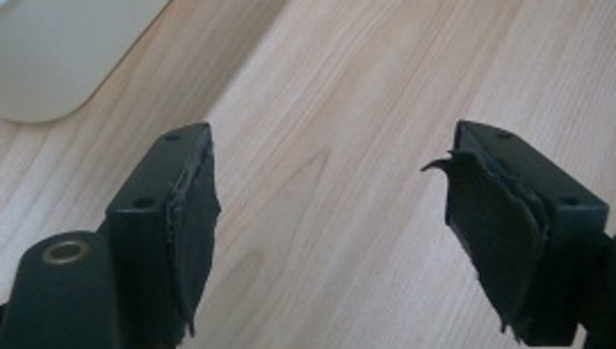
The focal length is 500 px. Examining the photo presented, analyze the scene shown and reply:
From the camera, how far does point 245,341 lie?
0.176 m

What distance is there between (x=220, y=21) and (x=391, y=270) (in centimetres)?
12.7

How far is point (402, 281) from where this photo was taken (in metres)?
0.190

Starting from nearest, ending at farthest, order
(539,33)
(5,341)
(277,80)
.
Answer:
(5,341), (277,80), (539,33)

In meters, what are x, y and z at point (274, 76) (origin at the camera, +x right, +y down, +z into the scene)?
(-0.014, -0.042, 0.210)

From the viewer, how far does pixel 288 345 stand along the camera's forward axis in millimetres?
178

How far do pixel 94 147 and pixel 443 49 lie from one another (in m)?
0.155

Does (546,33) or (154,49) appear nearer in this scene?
(154,49)

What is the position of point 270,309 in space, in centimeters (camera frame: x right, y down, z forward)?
(-1.4, 4.9, 18.1)

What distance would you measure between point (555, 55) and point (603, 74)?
0.078 feet

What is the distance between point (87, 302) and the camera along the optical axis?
63 millimetres

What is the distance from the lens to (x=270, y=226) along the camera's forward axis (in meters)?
0.190

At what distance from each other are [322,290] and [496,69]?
0.416ft

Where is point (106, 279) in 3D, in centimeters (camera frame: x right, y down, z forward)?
(-2.8, 1.4, 6.7)

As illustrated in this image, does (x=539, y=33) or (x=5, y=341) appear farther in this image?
(x=539, y=33)

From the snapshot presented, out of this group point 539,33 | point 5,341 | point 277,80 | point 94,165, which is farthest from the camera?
point 539,33

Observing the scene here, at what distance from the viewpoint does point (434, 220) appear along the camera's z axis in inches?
7.83

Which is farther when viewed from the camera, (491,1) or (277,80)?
(491,1)

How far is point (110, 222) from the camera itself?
0.251 ft

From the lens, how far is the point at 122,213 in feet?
0.250

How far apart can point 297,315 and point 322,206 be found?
0.043 meters

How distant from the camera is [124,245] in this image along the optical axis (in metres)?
0.077

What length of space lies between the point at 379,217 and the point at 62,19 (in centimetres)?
13.1
